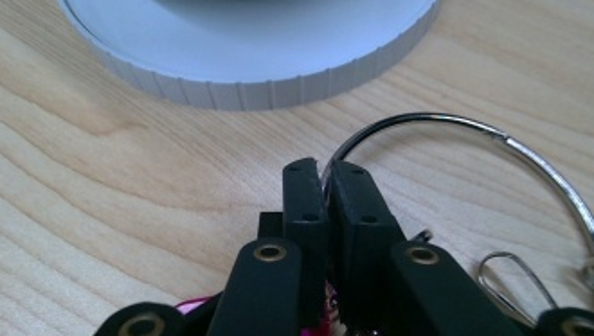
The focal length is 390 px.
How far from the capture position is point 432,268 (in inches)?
2.66

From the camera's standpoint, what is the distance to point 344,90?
5.70 inches

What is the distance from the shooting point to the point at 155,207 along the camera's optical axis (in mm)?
126

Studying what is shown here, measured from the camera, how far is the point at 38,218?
0.125m

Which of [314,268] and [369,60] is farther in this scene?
[369,60]

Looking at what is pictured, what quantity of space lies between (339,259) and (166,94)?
0.304 feet

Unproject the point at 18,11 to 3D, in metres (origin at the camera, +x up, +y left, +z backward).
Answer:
(0.067, 0.120, -0.167)

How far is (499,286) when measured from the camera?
0.375ft

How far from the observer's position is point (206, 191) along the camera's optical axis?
5.06 inches

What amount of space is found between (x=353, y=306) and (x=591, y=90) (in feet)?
0.423

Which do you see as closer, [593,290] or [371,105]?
[593,290]

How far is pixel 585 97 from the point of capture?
0.472ft

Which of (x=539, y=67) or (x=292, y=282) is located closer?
(x=292, y=282)

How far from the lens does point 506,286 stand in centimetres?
11.4

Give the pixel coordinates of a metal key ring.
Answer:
(486, 148)

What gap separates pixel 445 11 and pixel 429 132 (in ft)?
0.197

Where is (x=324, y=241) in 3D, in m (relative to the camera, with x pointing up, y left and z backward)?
(-0.015, -0.006, -0.080)

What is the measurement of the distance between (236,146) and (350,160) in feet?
0.129
